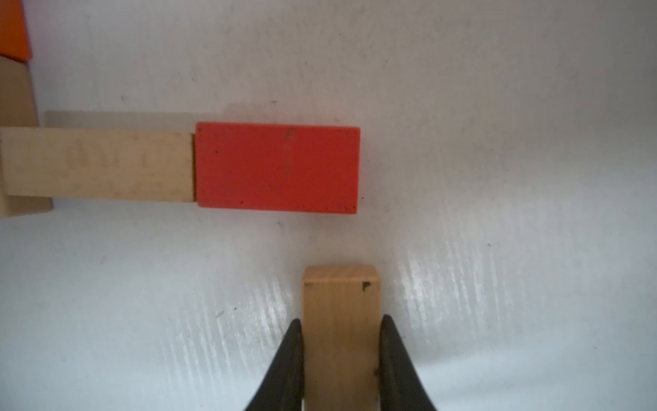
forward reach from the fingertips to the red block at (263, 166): 22 millimeters
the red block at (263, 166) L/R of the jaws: left
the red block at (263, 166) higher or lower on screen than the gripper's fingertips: higher
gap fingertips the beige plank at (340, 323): 12 millimeters
